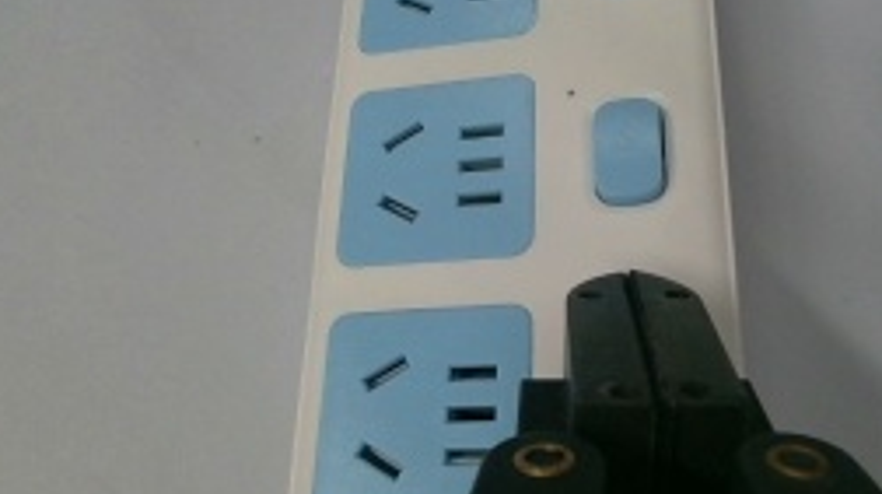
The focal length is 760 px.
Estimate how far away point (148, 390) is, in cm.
16.2
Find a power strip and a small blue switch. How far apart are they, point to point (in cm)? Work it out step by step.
Power strip: pixel (526, 159), depth ≈ 12.6 cm
Small blue switch: pixel (628, 117), depth ≈ 12.4 cm
Offset in the image plane ≈ 1.8 cm
Depth offset = 12.6 - 12.4 = 0.2 cm
Total distance = √(offset in the image plane² + depth offset²) = √(1.8² + 0.2²) = 1.8 cm
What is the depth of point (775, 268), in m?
0.141
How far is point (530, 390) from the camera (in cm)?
9.0
